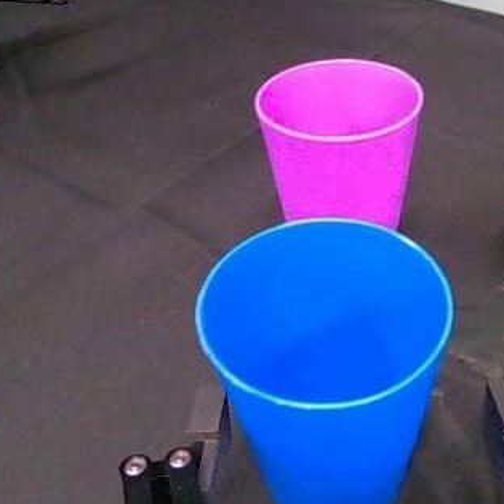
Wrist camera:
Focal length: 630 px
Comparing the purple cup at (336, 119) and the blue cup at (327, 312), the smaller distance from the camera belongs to the blue cup.
